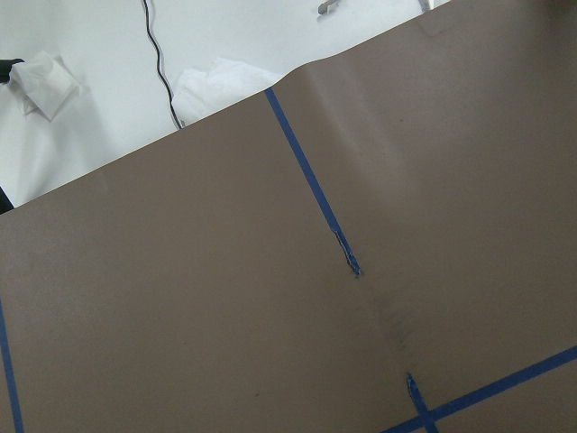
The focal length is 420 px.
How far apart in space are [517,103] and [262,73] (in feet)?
1.164

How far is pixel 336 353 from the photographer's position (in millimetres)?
422

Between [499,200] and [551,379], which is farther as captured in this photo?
[499,200]

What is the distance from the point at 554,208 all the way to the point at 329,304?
248mm

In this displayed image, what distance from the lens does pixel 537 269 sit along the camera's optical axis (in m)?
0.411

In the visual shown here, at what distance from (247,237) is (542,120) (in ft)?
1.130

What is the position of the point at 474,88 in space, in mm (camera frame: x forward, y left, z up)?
(473, -210, 147)

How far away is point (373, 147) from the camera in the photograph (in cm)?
47.6

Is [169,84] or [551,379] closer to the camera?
[551,379]

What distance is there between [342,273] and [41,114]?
1.883 ft

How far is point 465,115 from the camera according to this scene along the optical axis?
0.467 meters

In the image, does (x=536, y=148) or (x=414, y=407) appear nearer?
(x=414, y=407)

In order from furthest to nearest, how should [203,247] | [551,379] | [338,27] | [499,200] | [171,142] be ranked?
1. [338,27]
2. [171,142]
3. [203,247]
4. [499,200]
5. [551,379]

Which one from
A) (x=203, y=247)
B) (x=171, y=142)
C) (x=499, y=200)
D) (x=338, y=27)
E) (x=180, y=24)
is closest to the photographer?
(x=499, y=200)

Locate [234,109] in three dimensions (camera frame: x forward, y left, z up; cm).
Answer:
(52.1, 6.7, 13.6)

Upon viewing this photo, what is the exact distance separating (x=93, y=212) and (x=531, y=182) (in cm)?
50.0

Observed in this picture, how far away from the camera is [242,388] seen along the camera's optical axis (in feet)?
1.410

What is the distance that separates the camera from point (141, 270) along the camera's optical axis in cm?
48.5

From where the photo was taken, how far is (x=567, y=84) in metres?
0.456

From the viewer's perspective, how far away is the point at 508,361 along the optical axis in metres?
0.393

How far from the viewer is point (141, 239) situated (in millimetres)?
495

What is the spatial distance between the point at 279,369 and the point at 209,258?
0.142 meters

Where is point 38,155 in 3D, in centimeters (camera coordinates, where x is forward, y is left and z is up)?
(66.7, 40.0, 10.1)
